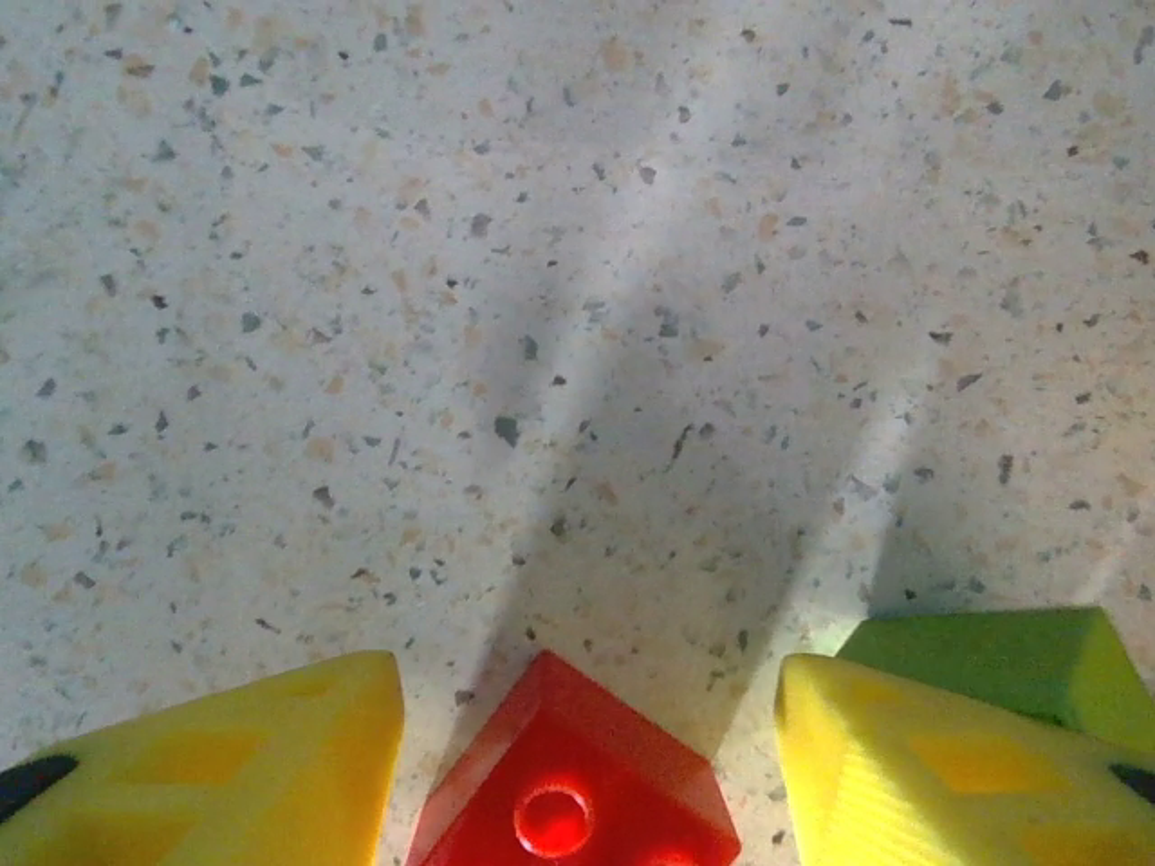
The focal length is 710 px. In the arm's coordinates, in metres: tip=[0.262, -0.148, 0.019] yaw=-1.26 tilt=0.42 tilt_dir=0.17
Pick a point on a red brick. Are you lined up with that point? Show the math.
Red brick: at (569, 794)
Going straight down, the gripper lands at: (586, 689)
Gap right in the picture ≈ -0.002 m
Gap up in the picture ≈ -0.009 m
Picture right, in the arm's axes = (cos(yaw), sin(yaw)) = (cos(-1.26), sin(-1.26)) = (0.306, -0.952)
Picture up, in the arm's axes = (-sin(yaw), cos(yaw)) = (0.952, 0.306)
Move = gap right × picture right + gap up × picture up = -0.002 × (0.306, -0.952) + (-0.009) × (0.952, 0.306) = (-0.009, -0.001) m
Target = tip + move = (0.262, -0.148) + (-0.009, -0.001) = (0.253, -0.149) m
Length of the move = √((-0.009)² + (-0.001)²) = 0.009 m
Lined up (within 0.02 m)? 0.009 < 0.02, so yes
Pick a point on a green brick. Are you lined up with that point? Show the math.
Green brick: at (1011, 655)
Going straight down, the gripper lands at: (586, 689)
Gap right in the picture ≈ 0.049 m
Gap up in the picture ≈ 0.008 m
Picture right, in the arm's axes = (cos(yaw), sin(yaw)) = (cos(-1.26), sin(-1.26)) = (0.306, -0.952)
Picture up, in the arm's axes = (-sin(yaw), cos(yaw)) = (0.952, 0.306)
Move = gap right × picture right + gap up × picture up = 0.049 × (0.306, -0.952) + 0.008 × (0.952, 0.306) = (0.023, -0.044) m
Target = tip + move = (0.262, -0.148) + (0.023, -0.044) = (0.285, -0.192) m
Length of the move = √(0.023² + (-0.044)²) = 0.050 m
Lined up (within 0.02 m)? 0.050 ≥ 0.02, so no
